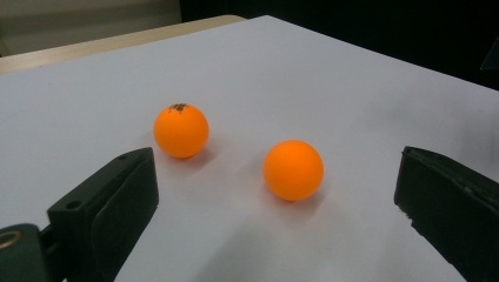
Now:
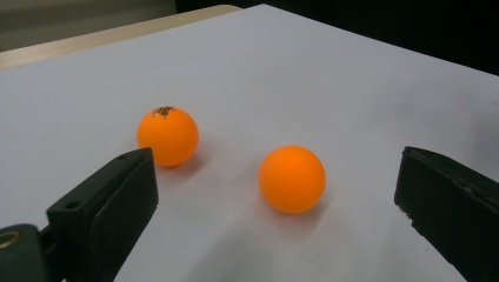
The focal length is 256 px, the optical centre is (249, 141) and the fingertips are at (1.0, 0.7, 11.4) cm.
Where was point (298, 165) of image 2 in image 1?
[299, 157]
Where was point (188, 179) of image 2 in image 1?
[198, 170]
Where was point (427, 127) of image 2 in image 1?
[420, 130]
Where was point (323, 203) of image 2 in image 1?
[321, 193]
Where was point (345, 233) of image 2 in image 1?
[341, 220]
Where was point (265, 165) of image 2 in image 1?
[269, 157]
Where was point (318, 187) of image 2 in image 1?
[317, 177]
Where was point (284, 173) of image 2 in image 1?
[287, 163]
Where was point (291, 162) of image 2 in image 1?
[292, 155]
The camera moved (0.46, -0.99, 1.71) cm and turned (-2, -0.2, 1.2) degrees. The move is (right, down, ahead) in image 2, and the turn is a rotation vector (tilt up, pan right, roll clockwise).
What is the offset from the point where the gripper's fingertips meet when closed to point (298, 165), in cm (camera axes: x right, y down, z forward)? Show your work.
Same point in image 1: (299, 157)
Lens distortion: small
With the camera's turn undone = (299, 157) rotated by (2, 0.2, -1.2) degrees = (300, 147)
Shift in y = 147 - 165 = -18 px
Pixels from centre = 147 - 141 = 6 px
Depth = (focal length * move down - pixels from centre * move ahead) / shift = (256 * (-0.99) - 6 * 1.71) / (-18) = (-253.44 - 10.26) / (-18) = -263.7 / (-18) = 14.6 cm
Right of the camera = (x - centre x) * depth / focal length = (298 - 249) * 14.6 / 256 = 2.8 cm
Down from the camera = (y - centre y) * depth / focal length = (165 - 141) * 14.6 / 256 = 1.4 cm
Offset = (right, down, depth) - fingertips = (2.8, 1.4, 14.6) - (1.0, 0.7, 11.4) = (1.8, 0.7, 3.2) cm
Would closing now pinch that exact spot? no
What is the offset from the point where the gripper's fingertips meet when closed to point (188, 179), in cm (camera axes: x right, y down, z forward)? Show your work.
Same point in image 1: (198, 170)
Lens distortion: small
With the camera's turn undone = (198, 170) rotated by (2, 0.2, -1.2) degrees = (200, 162)
Shift in y = 162 - 179 = -17 px
Pixels from centre = 162 - 141 = 21 px
Depth = (focal length * move down - pixels from centre * move ahead) / shift = (256 * (-0.99) - 21 * 1.71) / (-17) = (-253.44 - 35.91) / (-17) = -289.35 / (-17) = 17.0 cm
Right of the camera = (x - centre x) * depth / focal length = (188 - 249) * 17.0 / 256 = -4.1 cm
Down from the camera = (y - centre y) * depth / focal length = (179 - 141) * 17.0 / 256 = 2.5 cm
Offset = (right, down, depth) - fingertips = (-4.1, 2.5, 17.0) - (1.0, 0.7, 11.4) = (-5.1, 1.8, 5.6) cm
Would closing now pinch that exact spot? no
